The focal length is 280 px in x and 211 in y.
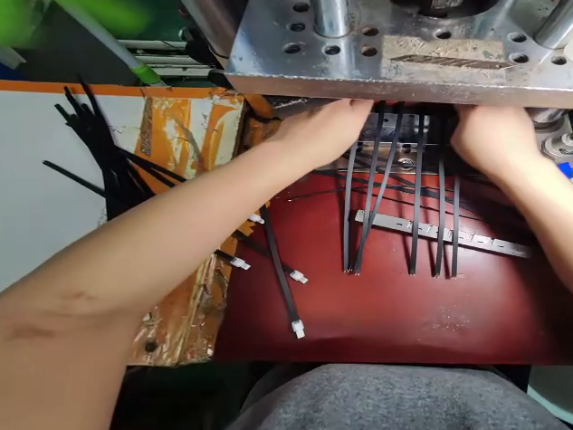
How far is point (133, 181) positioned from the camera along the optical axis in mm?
396

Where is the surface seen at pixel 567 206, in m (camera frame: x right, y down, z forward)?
(0.226, -0.008, 0.175)

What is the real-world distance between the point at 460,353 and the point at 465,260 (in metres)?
0.120

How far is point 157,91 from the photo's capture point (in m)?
0.415

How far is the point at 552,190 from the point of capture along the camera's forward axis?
183 millimetres

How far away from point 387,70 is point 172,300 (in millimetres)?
338

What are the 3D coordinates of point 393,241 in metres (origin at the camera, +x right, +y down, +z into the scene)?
(0.118, 0.040, 0.296)

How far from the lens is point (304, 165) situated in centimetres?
27.5

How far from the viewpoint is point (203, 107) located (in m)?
0.395

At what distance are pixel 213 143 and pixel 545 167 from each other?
14.37 inches

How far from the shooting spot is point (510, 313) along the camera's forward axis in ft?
0.817

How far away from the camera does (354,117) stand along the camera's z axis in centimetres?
26.8

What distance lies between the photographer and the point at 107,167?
0.409 metres

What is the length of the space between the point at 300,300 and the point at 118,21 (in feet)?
2.813

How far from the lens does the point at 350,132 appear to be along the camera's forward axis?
0.273 m

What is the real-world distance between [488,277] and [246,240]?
27.1 cm

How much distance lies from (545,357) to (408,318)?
156mm

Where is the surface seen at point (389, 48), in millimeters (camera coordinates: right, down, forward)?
(66, -146, 167)
